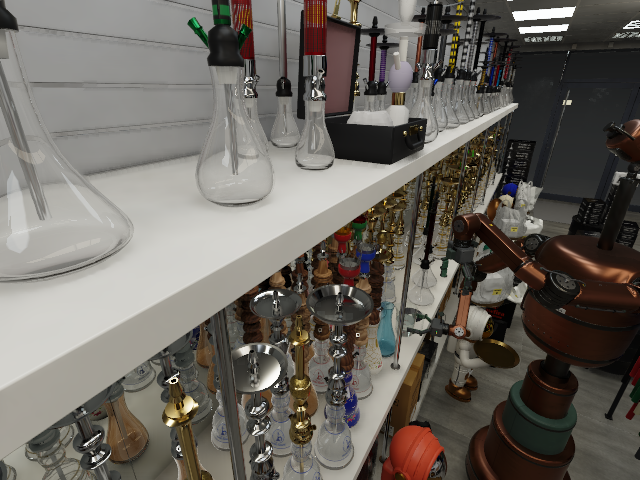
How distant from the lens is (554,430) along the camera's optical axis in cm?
161.8

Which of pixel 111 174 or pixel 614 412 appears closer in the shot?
pixel 111 174

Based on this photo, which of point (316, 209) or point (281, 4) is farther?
point (281, 4)

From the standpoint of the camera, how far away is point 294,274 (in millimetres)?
1591

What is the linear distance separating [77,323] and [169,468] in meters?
1.284

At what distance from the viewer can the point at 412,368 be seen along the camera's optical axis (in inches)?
81.56

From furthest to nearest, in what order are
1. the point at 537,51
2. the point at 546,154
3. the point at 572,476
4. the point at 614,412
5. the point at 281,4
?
1. the point at 546,154
2. the point at 537,51
3. the point at 614,412
4. the point at 572,476
5. the point at 281,4

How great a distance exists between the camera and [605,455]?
216.5cm

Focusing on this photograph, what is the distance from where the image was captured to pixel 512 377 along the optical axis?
9.001 ft

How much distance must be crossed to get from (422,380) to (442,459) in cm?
93.2

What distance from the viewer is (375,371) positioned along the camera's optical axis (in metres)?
1.693

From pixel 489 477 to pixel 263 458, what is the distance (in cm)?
159.2

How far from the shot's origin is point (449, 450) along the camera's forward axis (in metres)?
2.185

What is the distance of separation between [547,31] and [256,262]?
637.6 centimetres

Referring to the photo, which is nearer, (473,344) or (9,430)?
(9,430)

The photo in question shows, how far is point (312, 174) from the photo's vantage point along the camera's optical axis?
0.864m

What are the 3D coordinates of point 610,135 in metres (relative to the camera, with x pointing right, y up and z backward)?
(1.069, 0.385, -1.262)

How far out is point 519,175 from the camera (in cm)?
634.9

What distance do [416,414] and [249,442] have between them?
4.606 feet

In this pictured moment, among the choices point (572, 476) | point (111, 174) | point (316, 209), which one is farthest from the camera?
point (572, 476)

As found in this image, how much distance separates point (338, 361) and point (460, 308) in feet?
3.477

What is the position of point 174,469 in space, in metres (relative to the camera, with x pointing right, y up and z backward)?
(-0.542, -0.855, -1.278)

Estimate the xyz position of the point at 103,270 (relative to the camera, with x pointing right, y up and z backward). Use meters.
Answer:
(-0.257, -0.036, -0.407)
